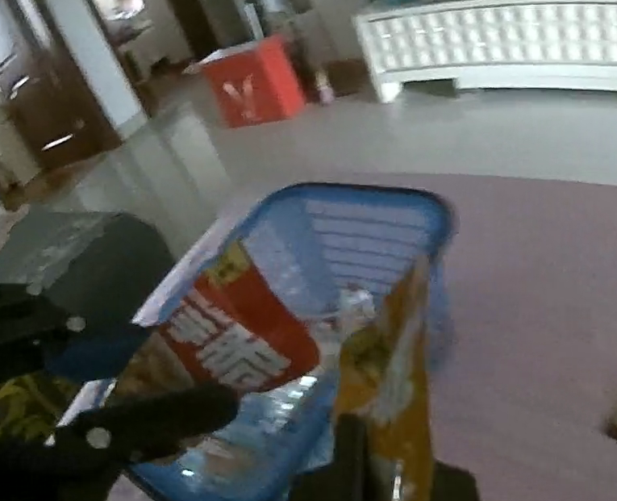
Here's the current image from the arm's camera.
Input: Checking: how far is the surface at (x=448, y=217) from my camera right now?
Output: 31 cm
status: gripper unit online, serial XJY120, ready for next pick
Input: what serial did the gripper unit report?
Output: The gripper unit reported serial XJY120.
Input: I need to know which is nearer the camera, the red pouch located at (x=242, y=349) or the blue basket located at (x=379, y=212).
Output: the red pouch
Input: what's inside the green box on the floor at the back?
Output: The box on the floor at the back is red, not green, and its contents aren't visible.
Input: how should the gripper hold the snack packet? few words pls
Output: gently, without crushing it
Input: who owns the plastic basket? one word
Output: Unknown
